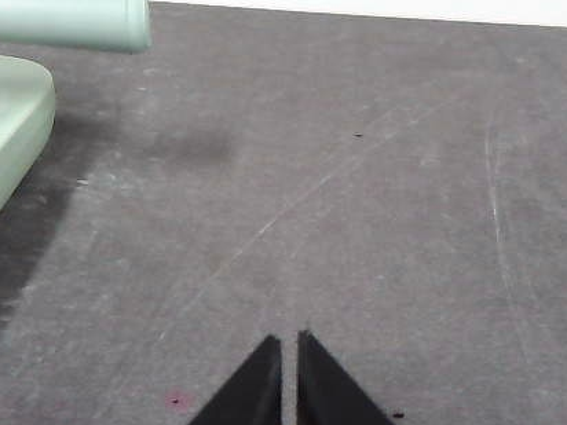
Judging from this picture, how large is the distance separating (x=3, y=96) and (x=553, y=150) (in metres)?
0.366

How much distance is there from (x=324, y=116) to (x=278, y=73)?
88 millimetres

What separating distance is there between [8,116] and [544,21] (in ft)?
1.946

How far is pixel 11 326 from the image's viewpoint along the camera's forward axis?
27.6 centimetres

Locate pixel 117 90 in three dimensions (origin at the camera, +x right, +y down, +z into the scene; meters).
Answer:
(-0.130, -0.096, 0.486)

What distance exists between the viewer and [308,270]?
321 mm

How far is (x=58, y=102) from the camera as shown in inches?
18.22

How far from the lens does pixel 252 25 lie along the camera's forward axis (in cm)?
64.1

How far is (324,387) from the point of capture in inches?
3.83

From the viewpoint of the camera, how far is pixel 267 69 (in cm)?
54.6

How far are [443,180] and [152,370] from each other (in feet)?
0.761

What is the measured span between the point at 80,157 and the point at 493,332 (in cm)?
26.8

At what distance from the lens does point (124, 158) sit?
40.2 cm

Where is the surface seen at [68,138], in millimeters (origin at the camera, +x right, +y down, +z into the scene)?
(-144, -50, 418)

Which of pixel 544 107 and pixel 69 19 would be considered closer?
pixel 69 19

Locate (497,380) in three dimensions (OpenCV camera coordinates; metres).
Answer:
(0.092, 0.072, 0.269)

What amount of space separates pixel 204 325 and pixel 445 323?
114 mm

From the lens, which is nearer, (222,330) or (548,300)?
(222,330)

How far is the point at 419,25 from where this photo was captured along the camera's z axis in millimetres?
680

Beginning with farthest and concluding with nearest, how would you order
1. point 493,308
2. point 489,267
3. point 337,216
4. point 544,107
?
point 544,107, point 337,216, point 489,267, point 493,308

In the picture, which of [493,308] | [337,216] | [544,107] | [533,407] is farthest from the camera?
[544,107]

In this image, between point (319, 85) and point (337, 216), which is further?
point (319, 85)

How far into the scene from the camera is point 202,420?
0.290 ft
